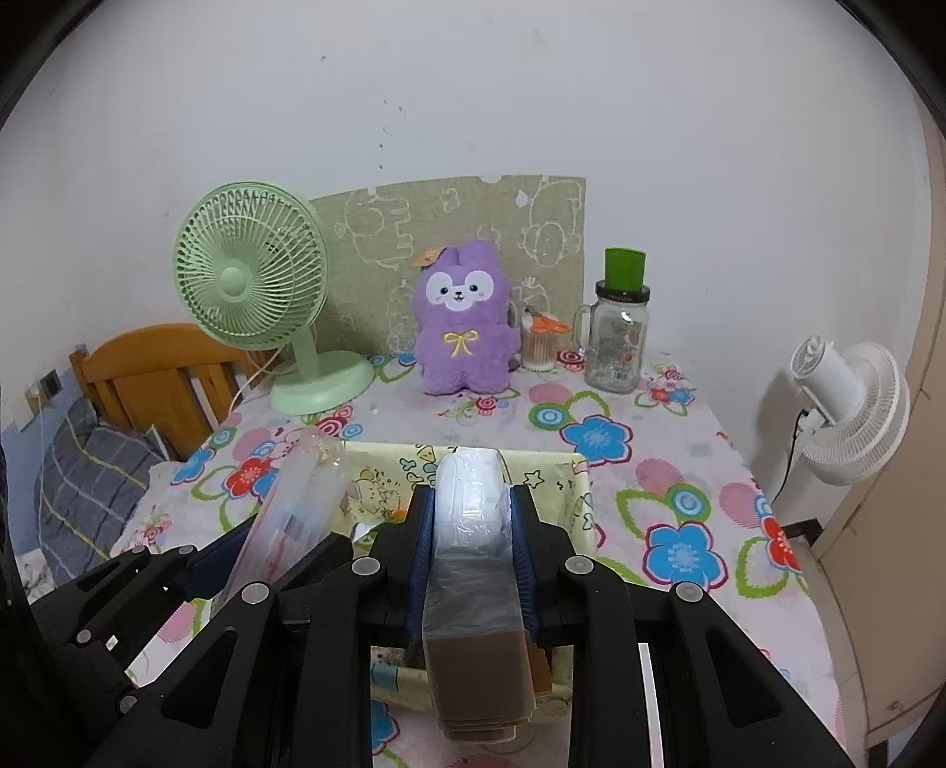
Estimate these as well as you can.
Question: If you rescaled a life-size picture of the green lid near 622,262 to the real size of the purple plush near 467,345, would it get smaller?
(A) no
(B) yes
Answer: A

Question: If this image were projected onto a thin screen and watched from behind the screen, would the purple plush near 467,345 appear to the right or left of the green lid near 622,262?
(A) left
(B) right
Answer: B

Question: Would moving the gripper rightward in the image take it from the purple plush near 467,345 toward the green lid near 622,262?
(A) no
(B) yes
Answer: B

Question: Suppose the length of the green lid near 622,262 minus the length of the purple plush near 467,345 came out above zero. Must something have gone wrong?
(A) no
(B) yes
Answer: B

